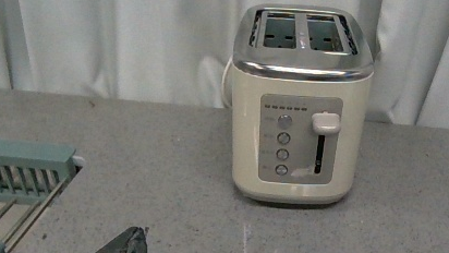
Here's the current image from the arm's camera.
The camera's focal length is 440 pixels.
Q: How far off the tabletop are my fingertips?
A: 26.4 cm
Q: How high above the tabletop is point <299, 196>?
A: 2.6 cm
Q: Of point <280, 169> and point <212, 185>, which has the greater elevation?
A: point <280, 169>
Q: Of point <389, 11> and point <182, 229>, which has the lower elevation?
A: point <182, 229>
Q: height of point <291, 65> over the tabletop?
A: 18.3 cm
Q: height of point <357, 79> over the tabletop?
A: 17.3 cm
